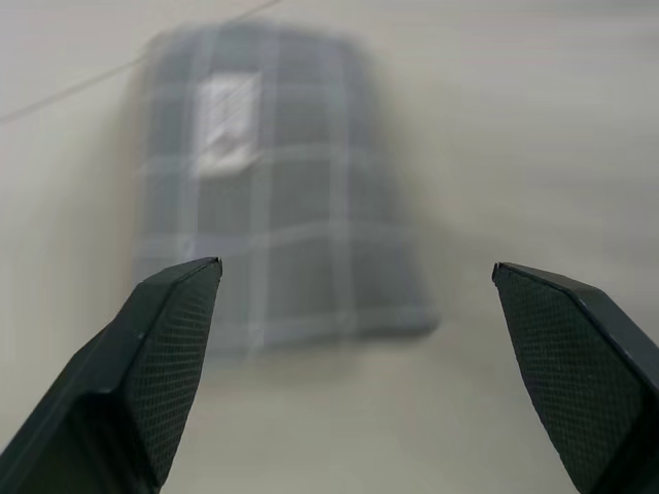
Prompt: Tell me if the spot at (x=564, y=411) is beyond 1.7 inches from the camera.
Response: yes

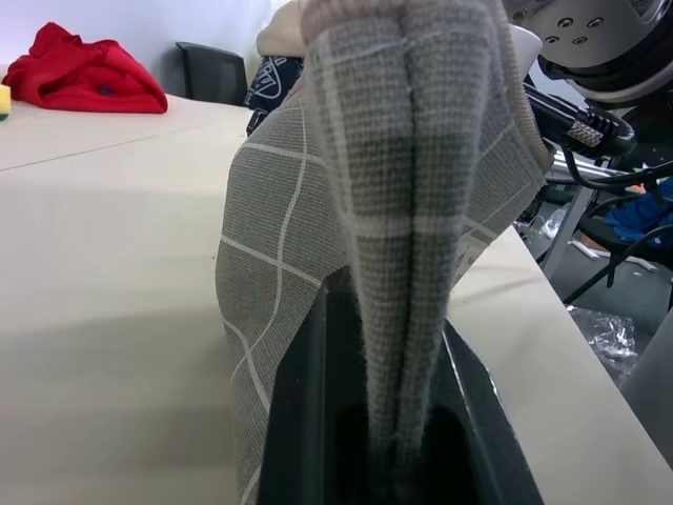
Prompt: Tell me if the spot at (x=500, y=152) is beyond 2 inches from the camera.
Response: yes

